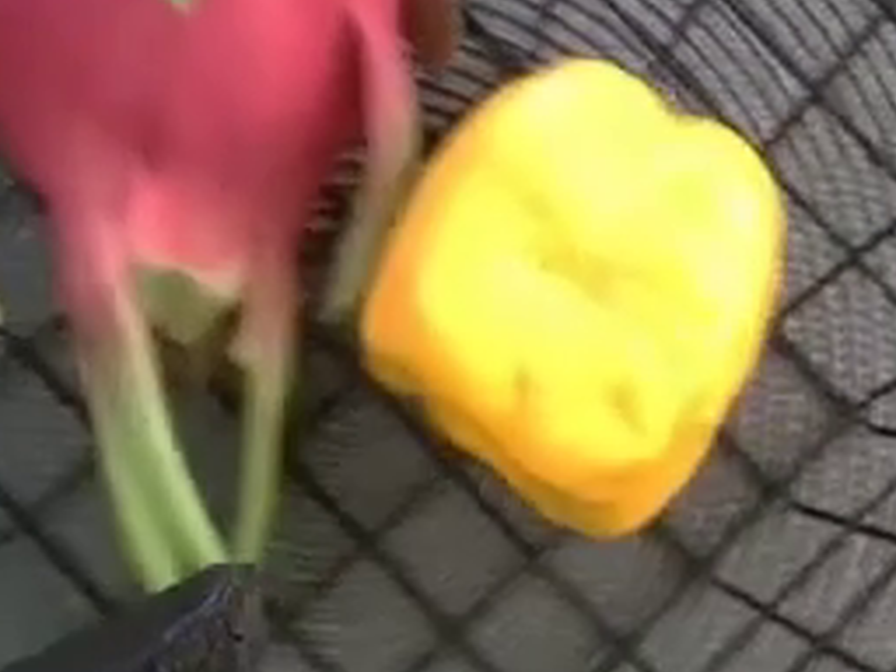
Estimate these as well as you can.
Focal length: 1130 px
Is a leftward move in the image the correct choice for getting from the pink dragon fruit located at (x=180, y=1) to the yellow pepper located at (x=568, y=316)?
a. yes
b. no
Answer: b. no
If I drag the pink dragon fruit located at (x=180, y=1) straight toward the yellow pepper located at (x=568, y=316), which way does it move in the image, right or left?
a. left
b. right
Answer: b. right
